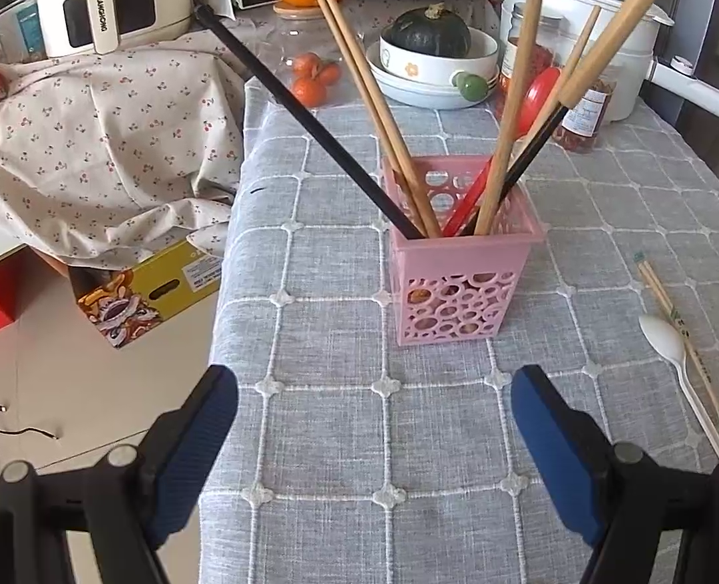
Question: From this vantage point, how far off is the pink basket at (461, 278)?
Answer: 8.5 inches

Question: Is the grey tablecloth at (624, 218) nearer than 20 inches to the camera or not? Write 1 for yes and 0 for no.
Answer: 1

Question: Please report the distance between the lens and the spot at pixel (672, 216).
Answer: 13.5 inches

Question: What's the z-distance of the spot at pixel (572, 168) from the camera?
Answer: 15.3 inches

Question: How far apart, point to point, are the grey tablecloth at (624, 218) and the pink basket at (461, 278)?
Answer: 9.8 inches

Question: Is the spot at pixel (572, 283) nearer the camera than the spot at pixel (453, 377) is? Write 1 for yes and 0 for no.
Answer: 0

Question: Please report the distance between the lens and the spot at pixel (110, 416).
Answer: 21.5 inches

